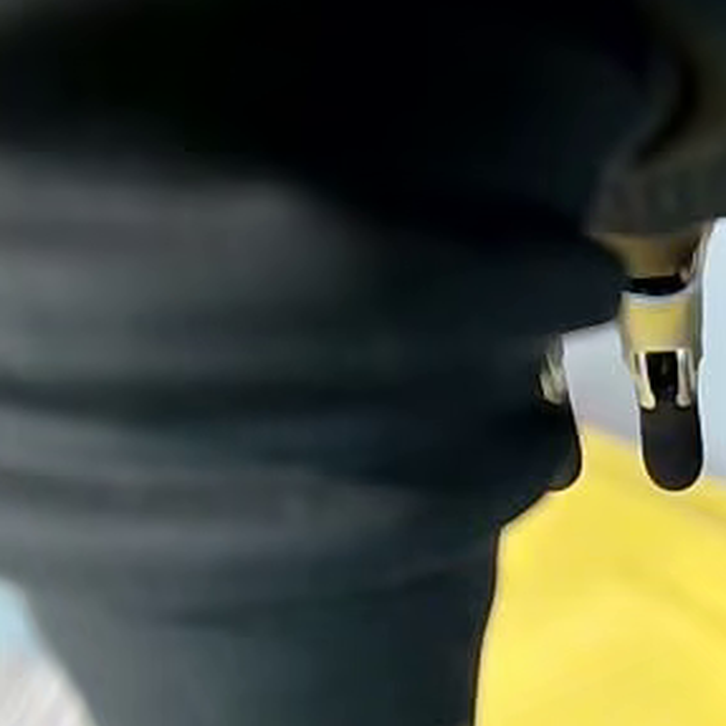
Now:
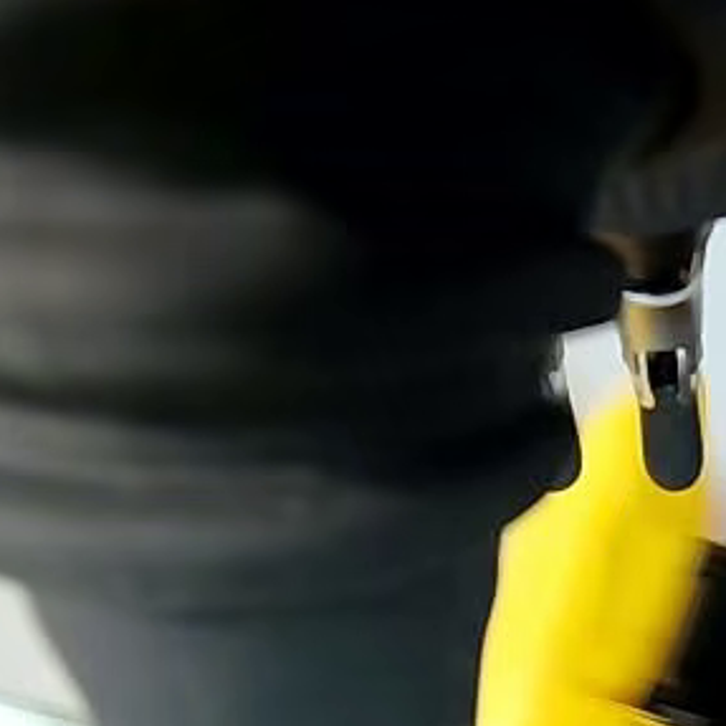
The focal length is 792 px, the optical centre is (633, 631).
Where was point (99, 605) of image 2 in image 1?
on the gripper
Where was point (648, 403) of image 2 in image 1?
on the gripper
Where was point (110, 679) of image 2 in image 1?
on the gripper
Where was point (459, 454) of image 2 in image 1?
on the gripper
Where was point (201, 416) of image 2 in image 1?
on the gripper
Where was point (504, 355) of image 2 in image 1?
on the gripper
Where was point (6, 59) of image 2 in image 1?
on the gripper
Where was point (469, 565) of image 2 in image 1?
on the gripper
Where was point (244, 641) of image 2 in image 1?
on the gripper
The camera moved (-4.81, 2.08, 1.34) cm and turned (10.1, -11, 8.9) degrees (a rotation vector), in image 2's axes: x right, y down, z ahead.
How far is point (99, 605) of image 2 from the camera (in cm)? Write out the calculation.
Same point in image 1: it moves with the camera, so can't triangulate
Estimated depth ≈ 5.9 cm
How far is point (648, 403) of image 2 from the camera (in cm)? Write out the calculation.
Same point in image 1: it moves with the camera, so can't triangulate
Estimated depth ≈ 16.5 cm
